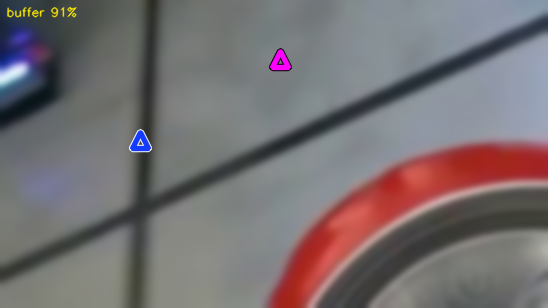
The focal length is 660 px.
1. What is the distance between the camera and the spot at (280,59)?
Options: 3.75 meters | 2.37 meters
2.37 meters
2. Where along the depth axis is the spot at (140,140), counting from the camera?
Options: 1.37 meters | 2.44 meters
2.44 meters
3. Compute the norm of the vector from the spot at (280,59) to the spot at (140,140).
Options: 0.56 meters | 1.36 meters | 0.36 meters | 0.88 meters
0.56 meters
